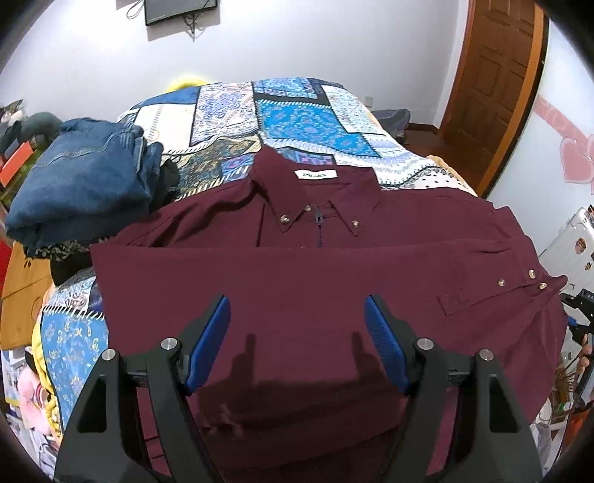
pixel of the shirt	(x=297, y=282)
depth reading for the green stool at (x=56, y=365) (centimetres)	Green stool not visible
